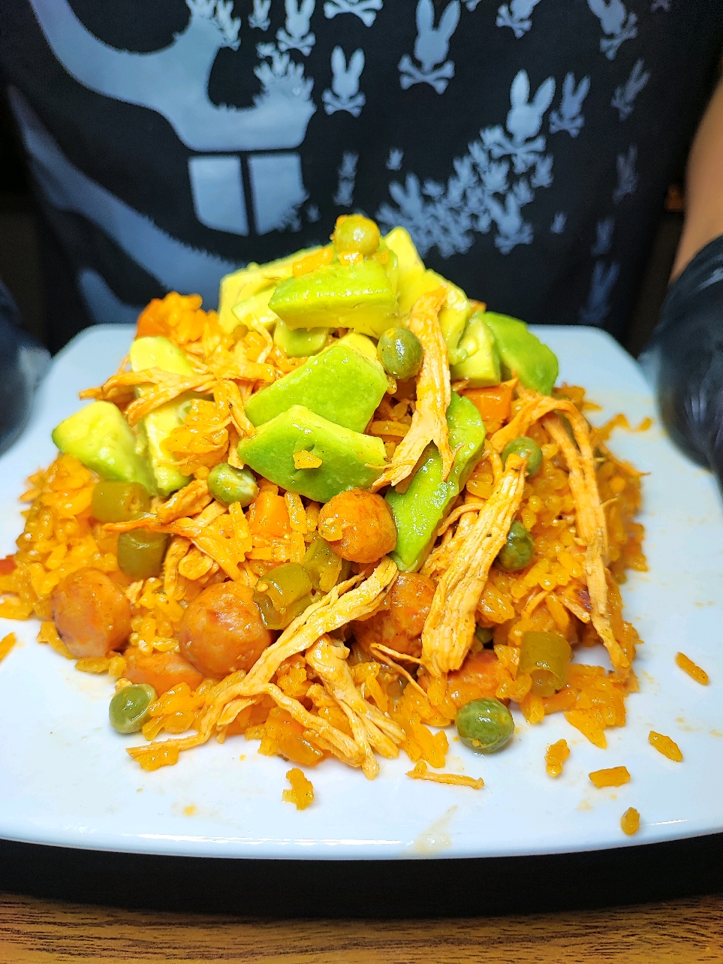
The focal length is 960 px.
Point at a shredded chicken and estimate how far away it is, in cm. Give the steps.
Position in the image: (471, 576)
Endpoints: (430, 671), (519, 457)
Span in pixels = √((519 − 430)² + (671 − 457)²) = 232 px
Physical span ≈ 4.4 cm
Depth = focal length × physical span / span in pixels = 960 × 4.4 / 232 = 18.2 cm
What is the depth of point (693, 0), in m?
0.261
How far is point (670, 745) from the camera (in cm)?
16.7
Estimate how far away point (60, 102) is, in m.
0.265
